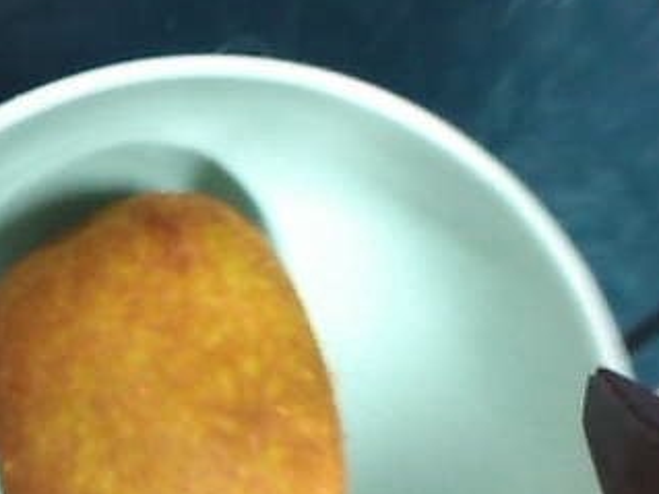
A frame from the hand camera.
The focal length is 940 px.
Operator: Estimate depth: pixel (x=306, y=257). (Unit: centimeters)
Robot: 17.7 cm
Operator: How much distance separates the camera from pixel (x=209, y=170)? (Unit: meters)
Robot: 0.173 m
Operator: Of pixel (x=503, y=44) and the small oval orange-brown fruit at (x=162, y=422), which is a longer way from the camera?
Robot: pixel (x=503, y=44)
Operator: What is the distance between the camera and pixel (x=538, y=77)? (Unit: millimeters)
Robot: 192 mm
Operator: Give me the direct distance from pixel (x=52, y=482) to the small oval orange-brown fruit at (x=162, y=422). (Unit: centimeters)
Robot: 1.8 cm
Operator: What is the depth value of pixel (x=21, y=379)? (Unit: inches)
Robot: 5.5 in
